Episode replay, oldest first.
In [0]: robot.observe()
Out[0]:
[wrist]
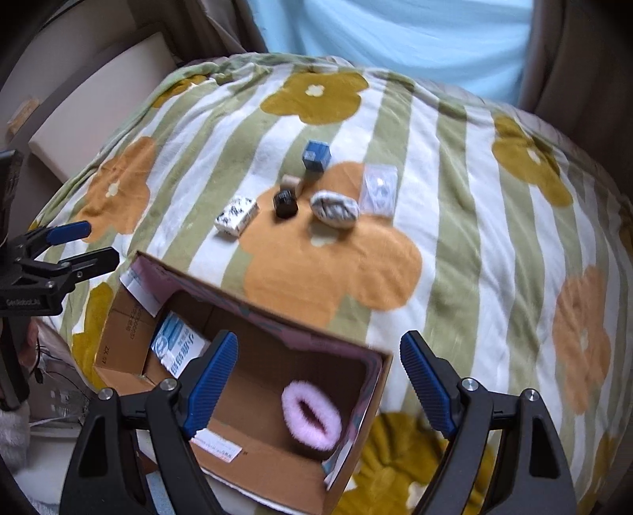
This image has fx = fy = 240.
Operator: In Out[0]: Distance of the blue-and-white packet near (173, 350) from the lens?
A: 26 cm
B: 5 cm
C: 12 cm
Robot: A
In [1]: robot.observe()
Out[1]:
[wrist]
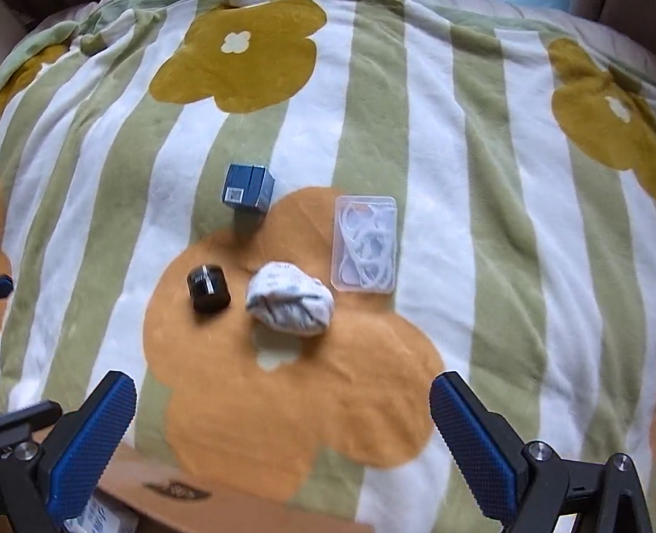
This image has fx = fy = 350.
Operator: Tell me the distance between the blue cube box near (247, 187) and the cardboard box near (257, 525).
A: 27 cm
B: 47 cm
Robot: A
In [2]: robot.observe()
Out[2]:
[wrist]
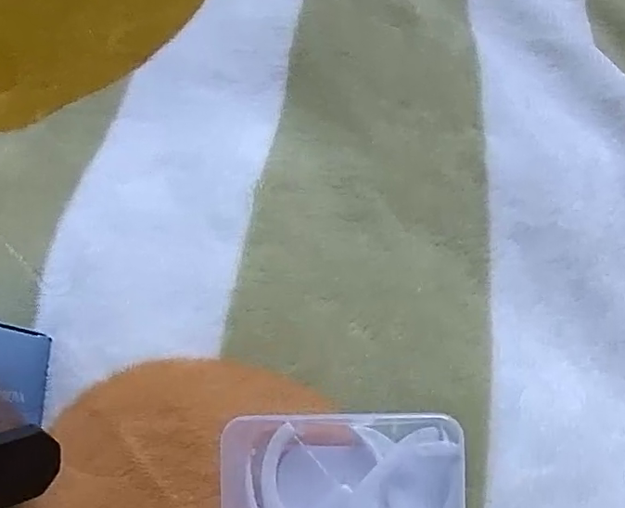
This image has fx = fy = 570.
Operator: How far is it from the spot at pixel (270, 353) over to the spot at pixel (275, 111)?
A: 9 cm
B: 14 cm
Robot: A
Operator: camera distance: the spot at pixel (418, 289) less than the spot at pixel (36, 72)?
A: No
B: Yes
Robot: B
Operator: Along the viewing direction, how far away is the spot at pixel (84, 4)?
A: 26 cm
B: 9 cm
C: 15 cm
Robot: A
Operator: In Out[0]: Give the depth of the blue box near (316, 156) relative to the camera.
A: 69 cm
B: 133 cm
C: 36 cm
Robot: C
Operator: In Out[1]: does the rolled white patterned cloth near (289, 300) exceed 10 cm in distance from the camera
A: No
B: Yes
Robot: B
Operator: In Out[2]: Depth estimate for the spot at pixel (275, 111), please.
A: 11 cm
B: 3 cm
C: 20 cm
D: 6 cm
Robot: C
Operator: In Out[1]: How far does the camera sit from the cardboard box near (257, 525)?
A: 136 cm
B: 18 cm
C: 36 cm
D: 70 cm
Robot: B
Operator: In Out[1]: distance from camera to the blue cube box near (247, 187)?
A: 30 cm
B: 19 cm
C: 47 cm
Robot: A
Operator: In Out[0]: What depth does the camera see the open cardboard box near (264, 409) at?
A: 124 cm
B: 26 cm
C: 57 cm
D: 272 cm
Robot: B
